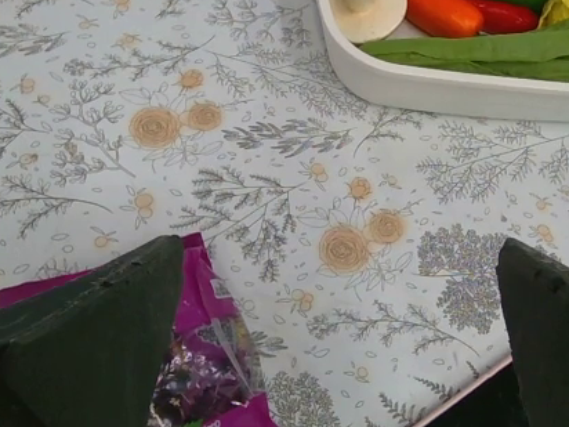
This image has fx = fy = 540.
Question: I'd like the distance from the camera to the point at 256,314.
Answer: 398mm

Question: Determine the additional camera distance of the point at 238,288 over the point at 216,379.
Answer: 96mm

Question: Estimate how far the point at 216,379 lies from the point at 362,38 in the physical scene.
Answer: 310mm

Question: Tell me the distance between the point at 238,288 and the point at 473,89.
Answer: 243mm

